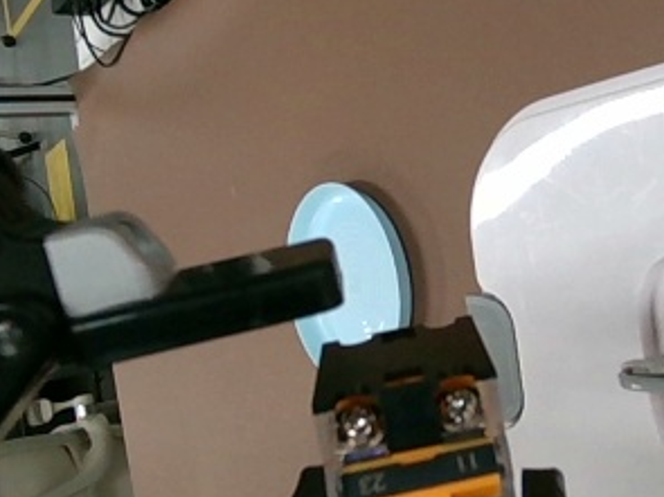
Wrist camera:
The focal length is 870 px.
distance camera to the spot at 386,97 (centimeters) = 75.4
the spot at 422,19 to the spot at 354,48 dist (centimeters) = 10.2
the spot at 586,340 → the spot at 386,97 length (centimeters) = 41.7
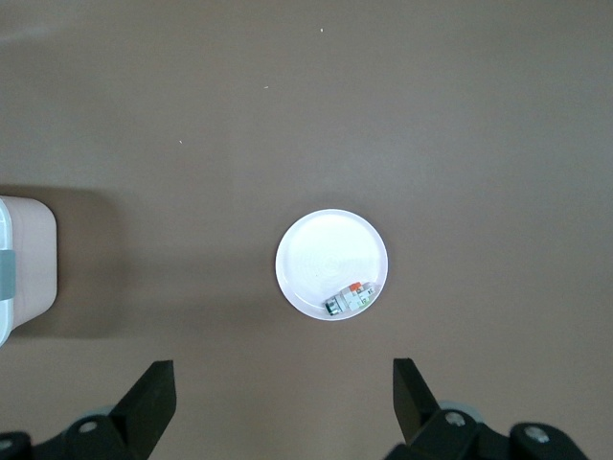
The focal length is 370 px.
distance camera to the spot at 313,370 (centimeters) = 64.1
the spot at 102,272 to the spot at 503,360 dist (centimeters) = 70.9
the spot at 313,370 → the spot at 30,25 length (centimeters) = 74.5
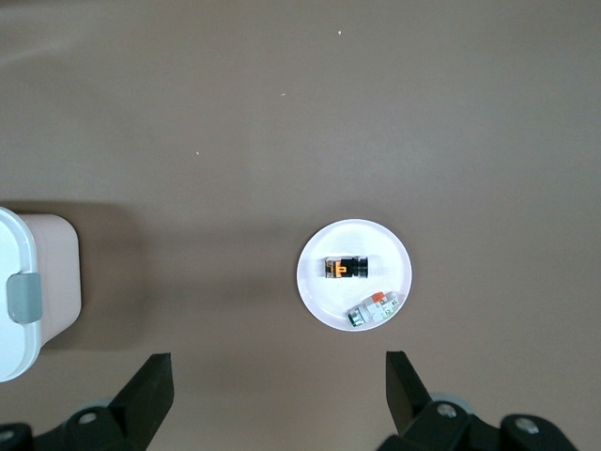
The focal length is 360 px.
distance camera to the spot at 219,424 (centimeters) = 64.1
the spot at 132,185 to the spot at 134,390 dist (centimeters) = 55.2
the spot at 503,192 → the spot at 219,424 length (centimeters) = 62.6
